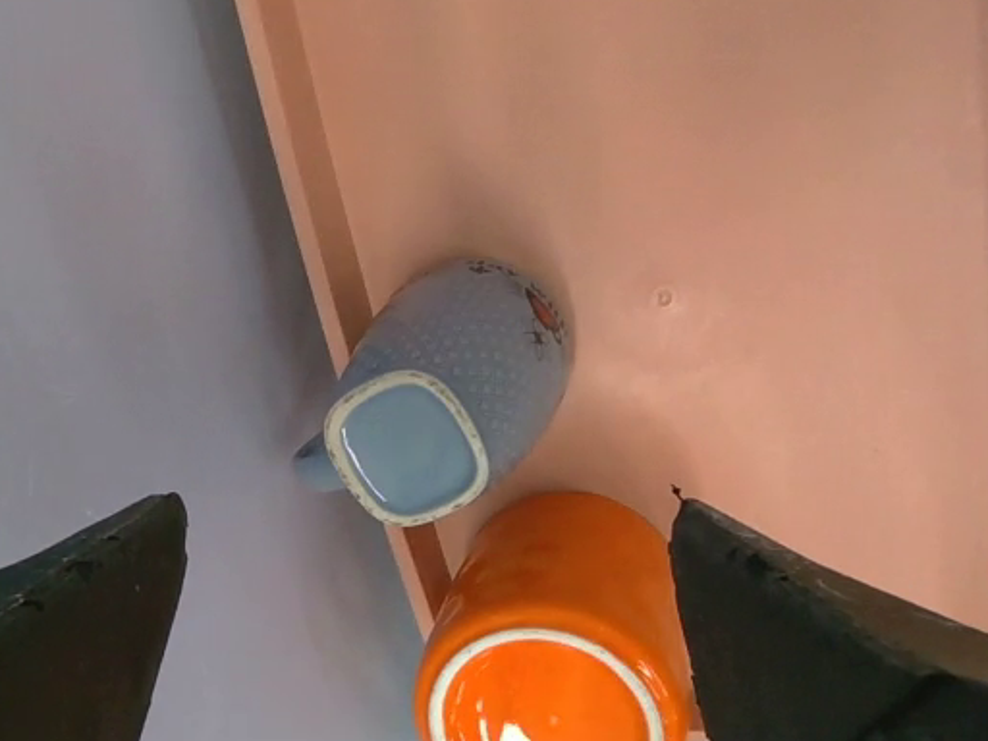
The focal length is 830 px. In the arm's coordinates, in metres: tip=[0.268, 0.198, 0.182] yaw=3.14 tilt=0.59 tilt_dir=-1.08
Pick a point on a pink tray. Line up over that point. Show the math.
Pink tray: pixel (763, 134)
Going straight down, the gripper lands at: (544, 345)
Error right in the image: about 0.057 m
Error up in the image: about 0.061 m
Image right, in the arm's axes = (cos(yaw), sin(yaw)) = (cos(3.14), sin(3.14)) = (-1.000, 0.002)
Image up, in the arm's axes = (-sin(yaw), cos(yaw)) = (-0.002, -1.000)
Move = error right * image right + error up * image up = 0.057 * (-1.000, 0.002) + 0.061 * (-0.002, -1.000) = (-0.057, -0.061) m
New position = tip + move = (0.268, 0.198) + (-0.057, -0.061) = (0.211, 0.137) m
Distance to move = sqrt((-0.057)^2 + (-0.061)^2) = 0.083 m
Lined up before the move (within 0.02 m)? 0.083 >= 0.02, so no
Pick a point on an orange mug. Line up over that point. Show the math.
Orange mug: pixel (552, 697)
Going straight down, the gripper lands at: (544, 345)
Error right in the image: about 0.015 m
Error up in the image: about -0.094 m
Image right, in the arm's axes = (cos(yaw), sin(yaw)) = (cos(3.14), sin(3.14)) = (-1.000, 0.002)
Image up, in the arm's axes = (-sin(yaw), cos(yaw)) = (-0.002, -1.000)
Move = error right * image right + error up * image up = 0.015 * (-1.000, 0.002) + (-0.094) * (-0.002, -1.000) = (-0.015, 0.094) m
New position = tip + move = (0.268, 0.198) + (-0.015, 0.094) = (0.253, 0.292) m
Distance to move = sqrt((-0.015)^2 + 0.094^2) = 0.095 m
Lined up before the move (within 0.02 m)? 0.095 >= 0.02, so no
